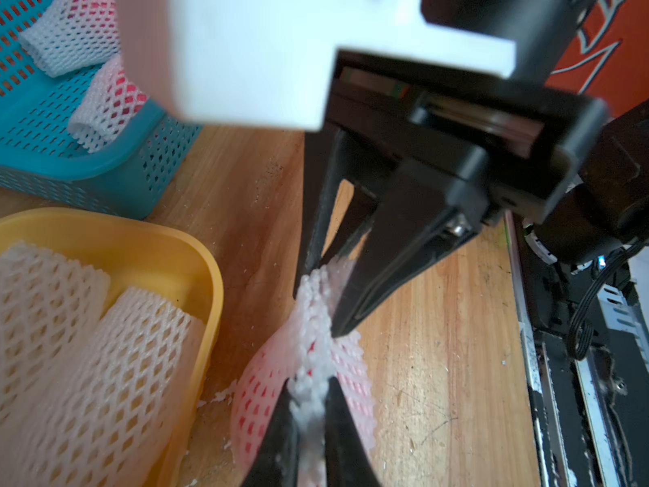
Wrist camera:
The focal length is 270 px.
Q1. need distance the spot at pixel (72, 277) to the yellow tray @ (188, 240)
In cm, please.
A1. 7.4 cm.

Q2. Kindly provide the distance between the spot at pixel (197, 340) and the spot at pixel (604, 295). In cm, please.
A2. 39.8 cm.

Q3. From the camera's point of view, which is nearer: the spot at pixel (604, 295) or the spot at pixel (226, 446)?
A3. The spot at pixel (226, 446).

Q4. Tell me how far into the scene the spot at pixel (32, 362) sits, measured from the camera. In cm, please.
A4. 14.6 cm.

Q5. Give me the direct distance from the spot at pixel (32, 362) to the spot at pixel (226, 446). In cm, please.
A5. 12.2 cm.

Q6. As seen in the photo, which lies farther from the camera: the spot at pixel (197, 340) or the spot at pixel (449, 442)?
A6. The spot at pixel (449, 442).

Q7. Checking: how far is the yellow tray @ (188, 240) from my camera right now (cm)?
A7. 17.8 cm.

Q8. I'd like to know which is nearer the camera: the spot at pixel (72, 277) or the spot at pixel (79, 399).
A8. The spot at pixel (79, 399).

